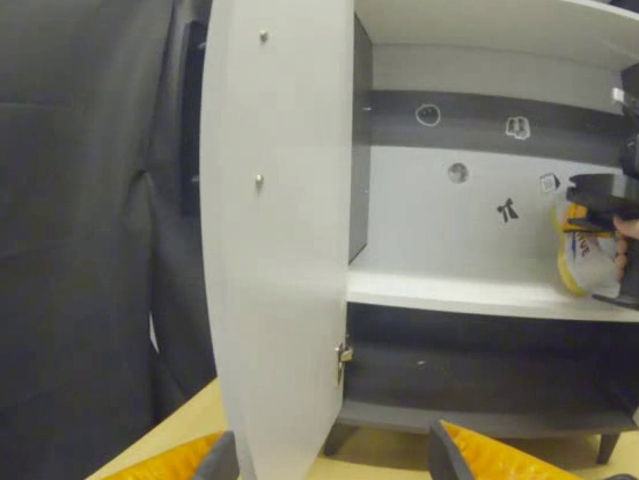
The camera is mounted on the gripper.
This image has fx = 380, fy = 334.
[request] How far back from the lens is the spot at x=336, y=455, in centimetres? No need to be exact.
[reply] 50 centimetres
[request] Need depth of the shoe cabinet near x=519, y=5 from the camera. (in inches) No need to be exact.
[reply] 15 inches
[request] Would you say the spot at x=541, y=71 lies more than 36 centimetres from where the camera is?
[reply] yes
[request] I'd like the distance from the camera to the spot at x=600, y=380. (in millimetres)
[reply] 453 millimetres
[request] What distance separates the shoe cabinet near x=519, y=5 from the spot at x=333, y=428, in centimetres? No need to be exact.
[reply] 77 centimetres
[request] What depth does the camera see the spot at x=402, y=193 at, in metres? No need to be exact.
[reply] 0.66 metres
